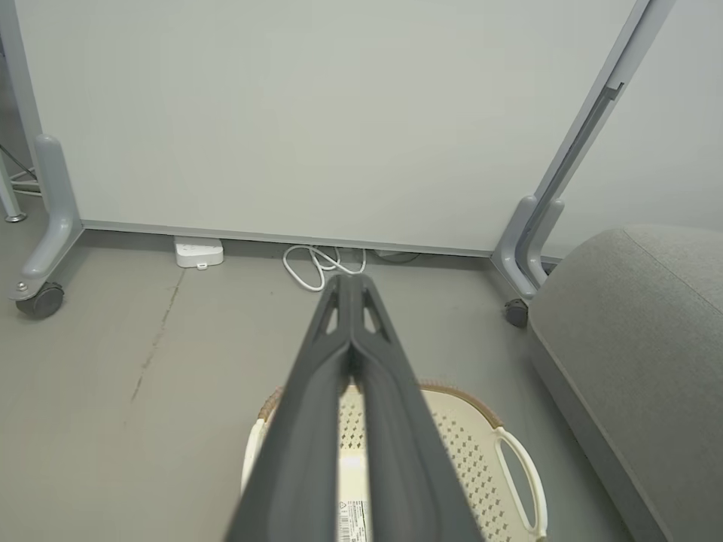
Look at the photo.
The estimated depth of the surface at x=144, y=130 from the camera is 61.2 cm.
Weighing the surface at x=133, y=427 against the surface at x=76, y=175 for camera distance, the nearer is the surface at x=133, y=427.
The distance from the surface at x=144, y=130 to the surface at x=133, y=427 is 47.2 cm.
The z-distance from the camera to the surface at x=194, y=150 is 64.6 cm.
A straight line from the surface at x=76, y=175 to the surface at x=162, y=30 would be 30.7 cm long.
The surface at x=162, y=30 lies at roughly 52.4 cm from the camera.
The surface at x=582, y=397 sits 55.1 cm from the camera.
